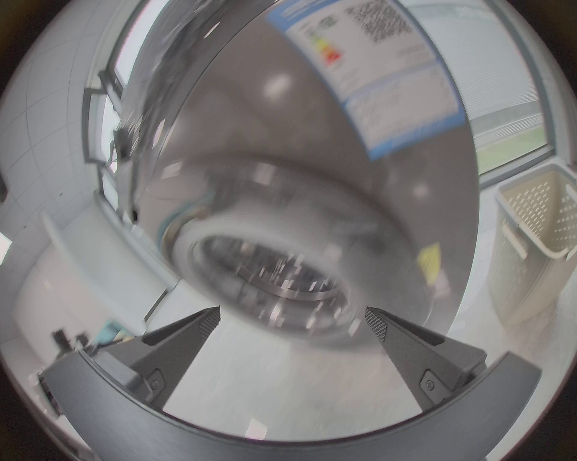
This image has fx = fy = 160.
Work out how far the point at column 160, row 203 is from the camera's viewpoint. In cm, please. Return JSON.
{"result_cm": 20}

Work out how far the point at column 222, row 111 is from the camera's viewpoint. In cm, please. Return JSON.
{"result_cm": 9}

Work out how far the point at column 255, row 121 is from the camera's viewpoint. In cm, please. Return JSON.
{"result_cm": 9}

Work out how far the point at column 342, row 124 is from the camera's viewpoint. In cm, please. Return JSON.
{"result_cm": 8}

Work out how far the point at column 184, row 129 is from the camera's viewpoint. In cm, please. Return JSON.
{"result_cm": 11}

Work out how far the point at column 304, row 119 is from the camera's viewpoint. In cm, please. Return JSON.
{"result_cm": 8}

